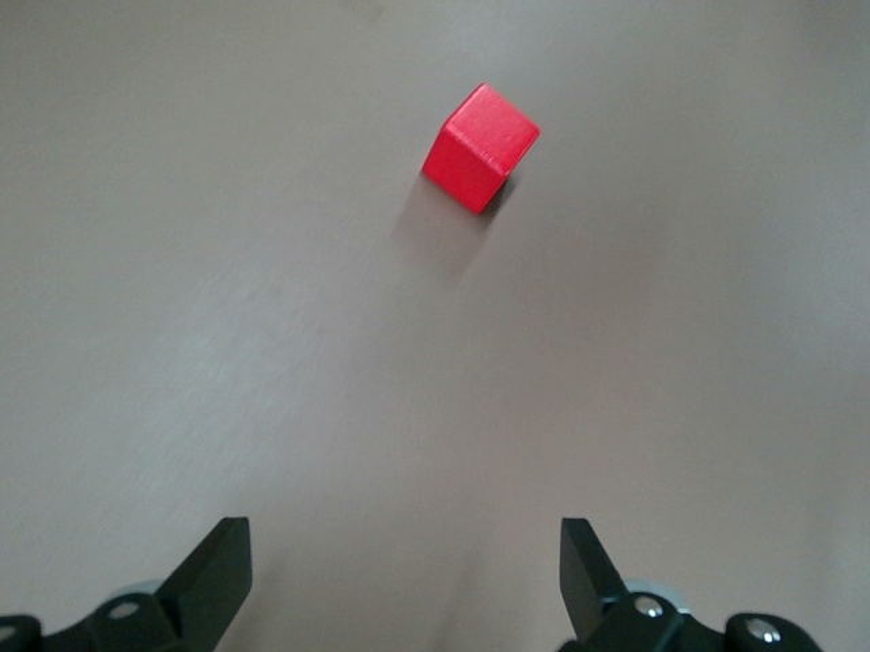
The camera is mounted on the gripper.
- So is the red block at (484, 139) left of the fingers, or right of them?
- Right.
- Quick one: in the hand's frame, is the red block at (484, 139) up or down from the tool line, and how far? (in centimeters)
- 16.4 cm up.
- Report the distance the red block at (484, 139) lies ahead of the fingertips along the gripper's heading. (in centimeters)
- Approx. 16.7 cm.
